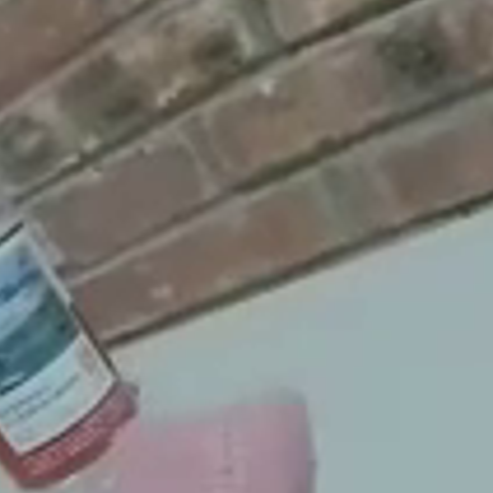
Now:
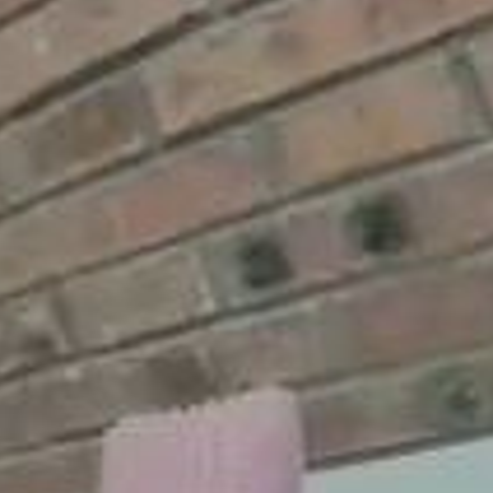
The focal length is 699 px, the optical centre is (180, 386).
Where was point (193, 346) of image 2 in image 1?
[436, 12]
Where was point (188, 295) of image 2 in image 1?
out of view
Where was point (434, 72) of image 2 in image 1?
out of view
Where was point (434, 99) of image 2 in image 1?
out of view
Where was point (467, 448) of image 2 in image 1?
out of view
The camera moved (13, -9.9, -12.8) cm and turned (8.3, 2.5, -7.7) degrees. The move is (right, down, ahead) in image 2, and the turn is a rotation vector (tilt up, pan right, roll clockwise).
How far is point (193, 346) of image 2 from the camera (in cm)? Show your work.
In image 1: (436, 12)
Lens distortion: too large to triangulate
Depth ≈ 47.9 cm
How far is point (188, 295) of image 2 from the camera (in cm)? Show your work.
In image 1: out of view, so can't triangulate
Depth ≈ 46.6 cm
